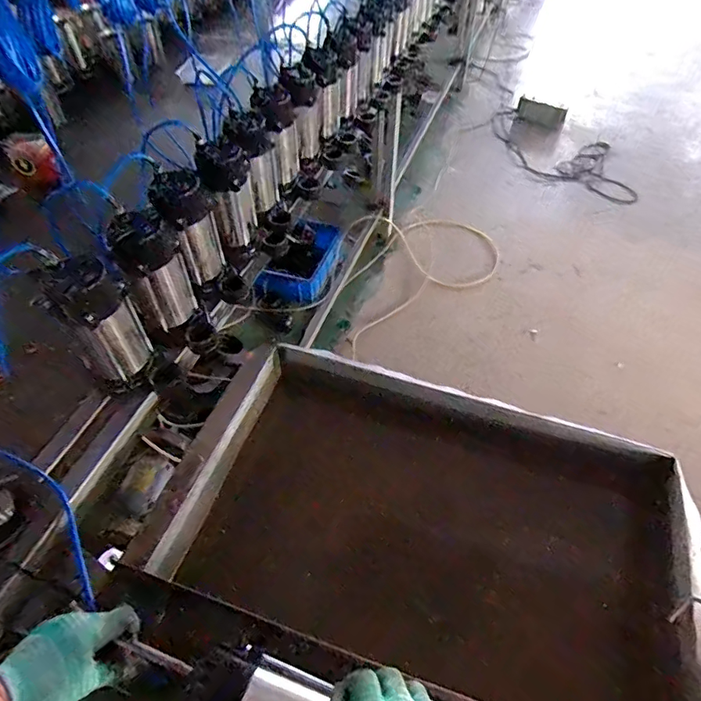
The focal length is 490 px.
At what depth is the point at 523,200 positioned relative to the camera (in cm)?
251.1

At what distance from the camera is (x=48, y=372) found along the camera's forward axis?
0.835m

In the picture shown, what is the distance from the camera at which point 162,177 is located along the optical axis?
84.4 cm

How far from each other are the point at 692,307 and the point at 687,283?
0.493 feet

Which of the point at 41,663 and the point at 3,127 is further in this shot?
the point at 3,127

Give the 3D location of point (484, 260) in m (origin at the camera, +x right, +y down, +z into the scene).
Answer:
(0.614, -0.410, 2.221)

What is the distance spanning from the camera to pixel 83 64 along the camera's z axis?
1884 mm

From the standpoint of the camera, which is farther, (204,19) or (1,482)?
(204,19)

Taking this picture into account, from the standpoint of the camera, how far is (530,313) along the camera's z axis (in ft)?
6.557

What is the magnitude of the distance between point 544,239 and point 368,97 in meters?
1.207

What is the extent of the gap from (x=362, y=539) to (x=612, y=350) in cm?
143.1

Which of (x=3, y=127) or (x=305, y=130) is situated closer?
(x=305, y=130)

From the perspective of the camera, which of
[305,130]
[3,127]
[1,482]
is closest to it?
[1,482]

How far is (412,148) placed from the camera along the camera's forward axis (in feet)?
8.357

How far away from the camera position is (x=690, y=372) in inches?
71.36

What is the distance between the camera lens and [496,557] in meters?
0.909

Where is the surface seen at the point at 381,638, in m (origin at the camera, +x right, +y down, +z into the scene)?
(0.058, 0.538, 0.908)

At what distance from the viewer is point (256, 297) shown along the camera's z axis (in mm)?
1997

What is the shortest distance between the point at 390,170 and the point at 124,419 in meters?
1.691

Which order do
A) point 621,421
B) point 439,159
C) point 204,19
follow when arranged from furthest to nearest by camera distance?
point 439,159
point 204,19
point 621,421

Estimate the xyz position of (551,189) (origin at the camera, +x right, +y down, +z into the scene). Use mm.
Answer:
(1055, -842, 2543)

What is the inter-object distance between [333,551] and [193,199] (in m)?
0.697

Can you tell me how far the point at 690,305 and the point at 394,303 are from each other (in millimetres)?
1252
